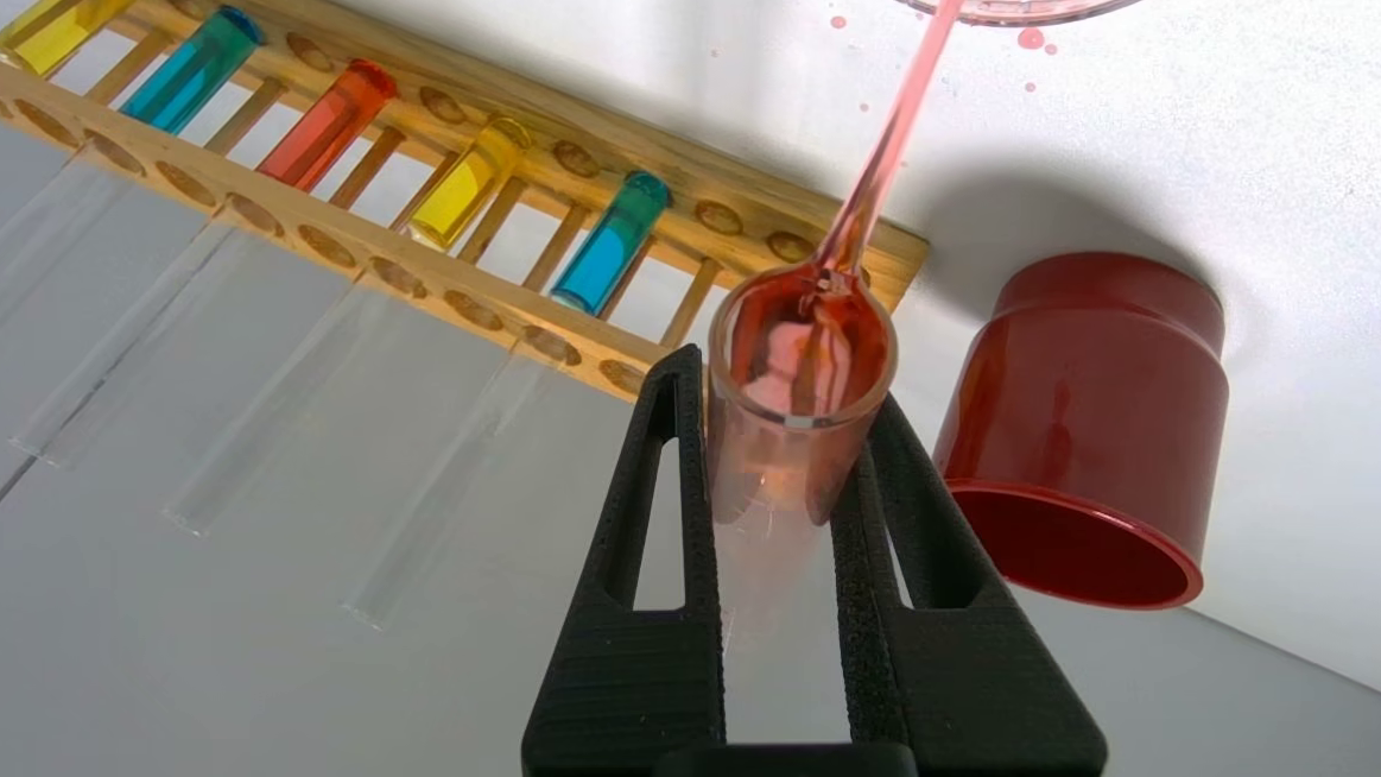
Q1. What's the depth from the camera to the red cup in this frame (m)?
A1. Roughly 0.207 m.

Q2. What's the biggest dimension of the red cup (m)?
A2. Roughly 0.113 m.

